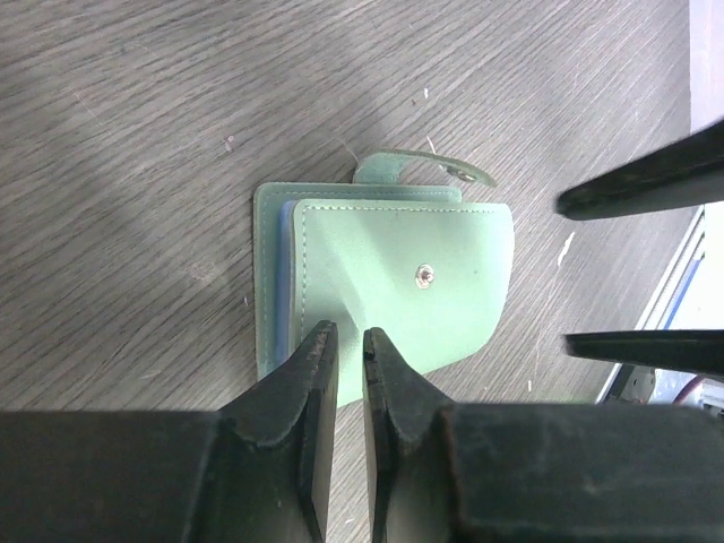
From where this photo was taken, how far away is the holder at 407,266? Use a full sentence.
The z-distance from the camera to the holder at 407,266 is 17 cm.

Need the camera-distance difference: the point at 281,289 minus the point at 14,265. Use a full sentence.
Along the optical axis, the point at 281,289 is offset behind the point at 14,265 by 4 cm.

Tell me how far into the scene the point at 28,70 sits, measured from the camera. Use a full sentence.
The camera's distance to the point at 28,70 comes out to 11 cm.

Figure out whether the point at 502,220 or the point at 317,25 is nearer the camera. Use a full sentence.
Weighing the point at 317,25 against the point at 502,220 for camera distance, the nearer is the point at 317,25.

Straight-line distance, the point at 14,265 to the holder at 407,266? Use a full sentence.
Taking depth into account, the point at 14,265 and the holder at 407,266 are 11 cm apart.

distance camera the point at 382,372
Use a full sentence.
The distance from the camera to the point at 382,372 is 10 cm.

